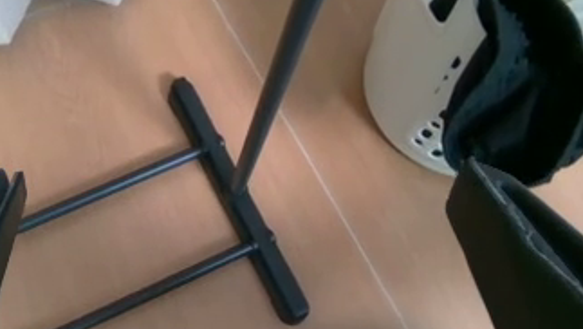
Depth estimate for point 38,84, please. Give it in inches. Roughly 35.4in.
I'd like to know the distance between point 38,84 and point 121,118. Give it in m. About 0.145m.
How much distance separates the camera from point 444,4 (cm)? 71.2cm, roughly.
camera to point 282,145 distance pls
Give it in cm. Looks like 95.0cm.
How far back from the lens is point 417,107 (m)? Point 417,107 sits about 0.840m away.
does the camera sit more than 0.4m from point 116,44 yes
